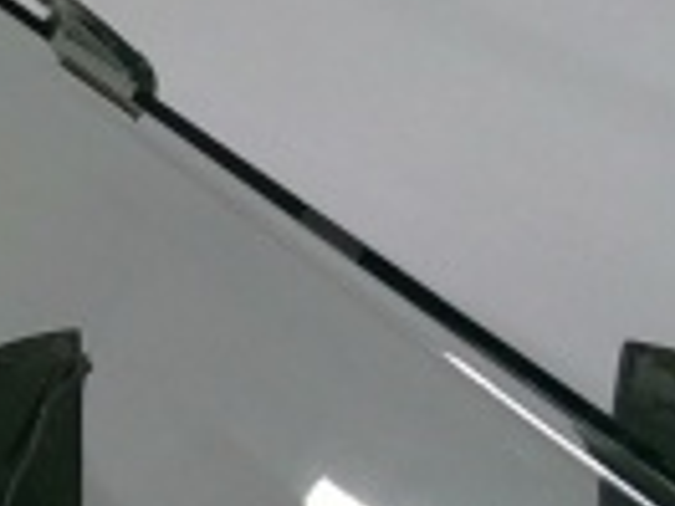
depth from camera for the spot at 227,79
The camera is 10.6 in from the spot at 227,79.
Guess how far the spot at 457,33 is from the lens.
10.5 in or so.
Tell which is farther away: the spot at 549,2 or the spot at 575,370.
The spot at 549,2, I'd say.
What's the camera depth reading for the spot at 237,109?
Roughly 10.3 in.
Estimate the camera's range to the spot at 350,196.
It's 9.2 in away.
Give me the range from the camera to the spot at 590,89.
Estimated at 9.7 in.
